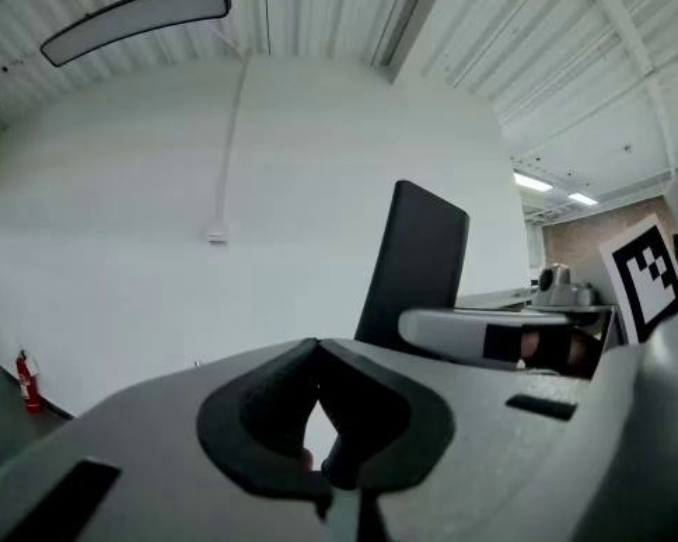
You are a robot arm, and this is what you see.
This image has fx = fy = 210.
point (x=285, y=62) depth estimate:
962 mm
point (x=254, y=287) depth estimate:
925 mm
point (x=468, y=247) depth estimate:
1201 mm
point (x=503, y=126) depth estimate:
1378 mm
